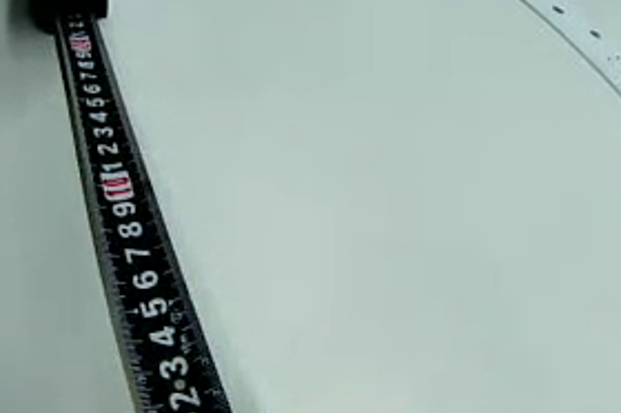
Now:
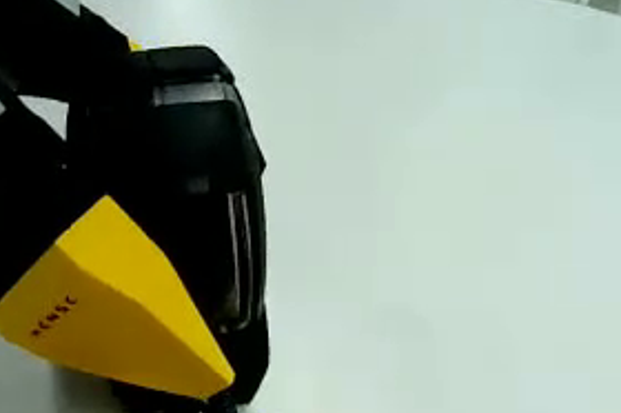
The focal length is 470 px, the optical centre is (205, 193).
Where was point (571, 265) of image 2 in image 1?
out of view
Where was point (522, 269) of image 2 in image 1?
out of view
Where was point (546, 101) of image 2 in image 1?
out of view
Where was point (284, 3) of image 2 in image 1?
out of view
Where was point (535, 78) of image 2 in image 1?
out of view
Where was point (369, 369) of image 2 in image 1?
[179, 3]
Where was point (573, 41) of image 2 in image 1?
out of view
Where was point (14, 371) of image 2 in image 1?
out of view
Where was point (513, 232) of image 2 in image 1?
out of view
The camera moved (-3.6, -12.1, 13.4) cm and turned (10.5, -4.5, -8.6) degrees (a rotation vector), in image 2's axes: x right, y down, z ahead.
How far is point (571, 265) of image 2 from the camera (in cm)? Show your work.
Match in image 1: out of view, so can't triangulate
Depth by eye: about 16.6 cm
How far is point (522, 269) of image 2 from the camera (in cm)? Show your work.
Match in image 1: out of view, so can't triangulate
Depth by eye: about 16.7 cm
